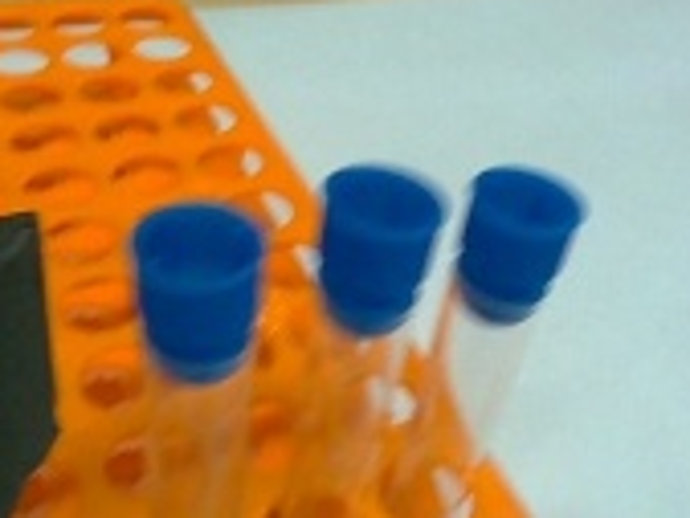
- the depth at the tubes @ (377,246)?
A. 23.6 cm B. 11.1 cm C. 16.2 cm D. 34.4 cm
- B.
- Length of the straight line joining the tubes @ (377,246) and the spot at pixel (687,30)?
A. 42.5 cm B. 23.4 cm C. 12.9 cm
- A.
- Hey, which is nearer the camera, the spot at pixel (553,499) or the spot at pixel (467,307)?
A. the spot at pixel (553,499) B. the spot at pixel (467,307)
- B.
- Does the camera see the spot at pixel (516,307) from a shorter distance than the spot at pixel (512,50)?
A. No B. Yes
- B.
- I'd like the distance from the camera to the spot at pixel (491,365).
A. 6.6 cm B. 14.0 cm
- B.
- Could you work out the distance between the spot at pixel (512,50) and the spot at pixel (553,499)?
A. 25.8 cm B. 15.2 cm C. 5.3 cm D. 9.0 cm
- A.
- Say the depth of the spot at pixel (434,291).
A. 28.3 cm B. 20.1 cm
- A.
